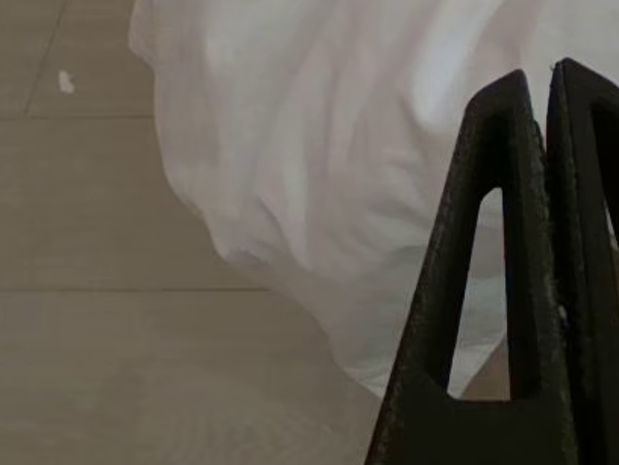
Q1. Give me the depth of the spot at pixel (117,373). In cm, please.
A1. Approximately 90.9 cm

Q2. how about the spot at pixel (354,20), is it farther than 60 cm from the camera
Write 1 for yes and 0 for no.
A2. 0

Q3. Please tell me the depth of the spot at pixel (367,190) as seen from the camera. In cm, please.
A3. Approximately 34.6 cm

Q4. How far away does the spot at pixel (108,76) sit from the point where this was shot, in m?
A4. Approximately 1.095 m

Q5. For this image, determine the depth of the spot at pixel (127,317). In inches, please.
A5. Approximately 36.8 in

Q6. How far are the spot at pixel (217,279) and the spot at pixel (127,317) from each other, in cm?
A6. Approximately 8.5 cm

